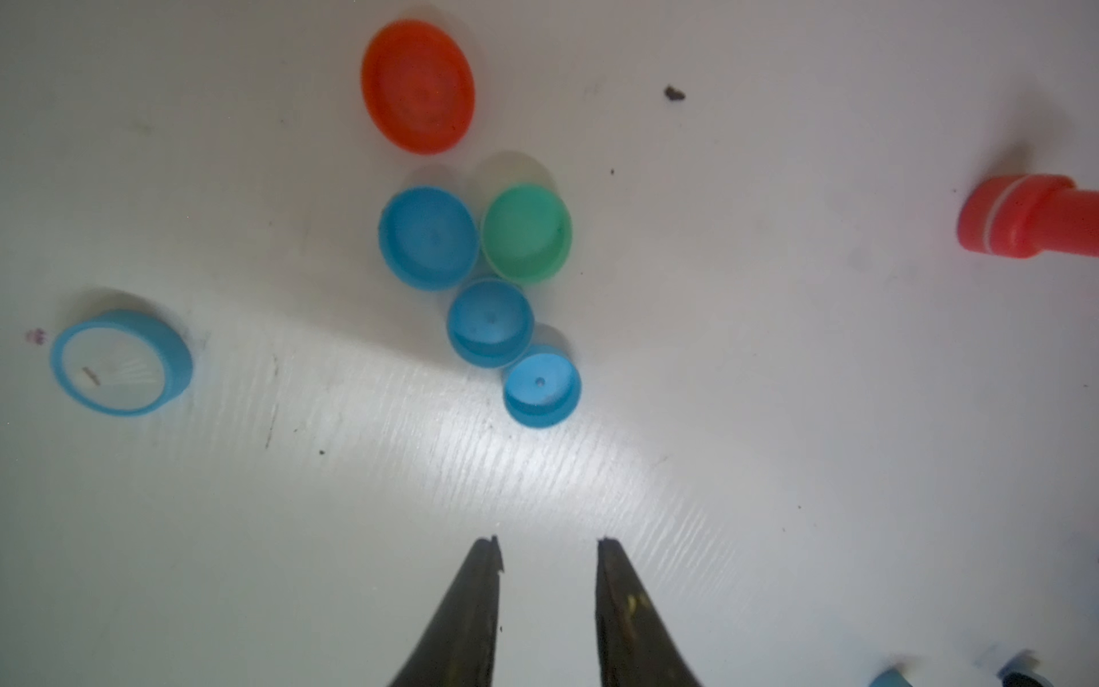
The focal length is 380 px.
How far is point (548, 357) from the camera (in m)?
0.125
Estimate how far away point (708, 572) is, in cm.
18.2
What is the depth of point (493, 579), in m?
0.083
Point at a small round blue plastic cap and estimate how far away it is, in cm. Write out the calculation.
Location: (429, 241)
Opposite edges: (385, 260), (472, 217)
Span in pixels = √((472 − 385)² + (260 − 217)²) = 97 px
True span ≈ 2.6 cm
Distance = focal length × true span ÷ span in pixels = 380 × 2.6 ÷ 97 = 10.2 cm
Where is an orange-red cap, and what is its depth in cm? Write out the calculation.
Location: (418, 77)
Opposite edges: (365, 100), (471, 72)
Span in pixels = √((471 − 365)² + (100 − 72)²) = 110 px
True span ≈ 2.6 cm
Distance = focal length × true span ÷ span in pixels = 380 × 2.6 ÷ 110 = 9.0 cm
